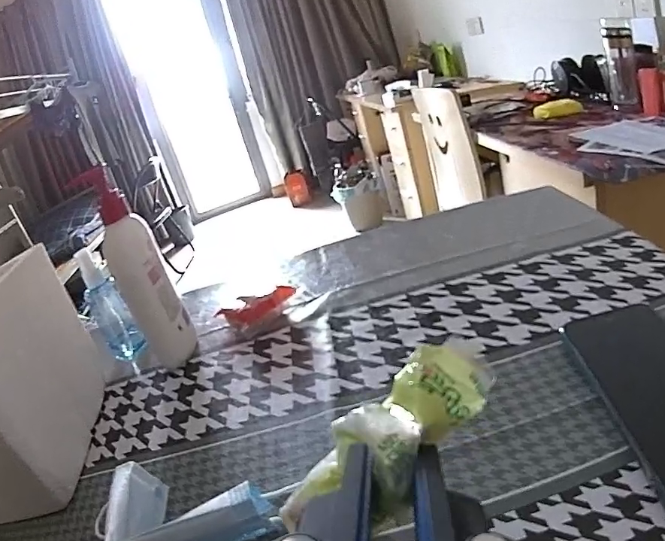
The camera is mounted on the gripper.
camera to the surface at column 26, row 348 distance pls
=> approximately 31 centimetres
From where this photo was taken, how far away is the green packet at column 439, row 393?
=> approximately 12 centimetres
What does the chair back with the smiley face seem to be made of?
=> Light-coloured wood
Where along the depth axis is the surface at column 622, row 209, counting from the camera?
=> approximately 58 centimetres
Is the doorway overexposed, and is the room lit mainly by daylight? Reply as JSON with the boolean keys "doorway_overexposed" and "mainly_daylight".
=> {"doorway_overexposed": true, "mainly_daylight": true}
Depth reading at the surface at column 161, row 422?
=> approximately 35 centimetres
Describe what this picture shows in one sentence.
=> A gripper holds a crumpled green and white wrapper over a table with a houndstooth-patterned cover, with bottles, face masks and a phone nearby and a cluttered room with desks and a bright doorway behind.
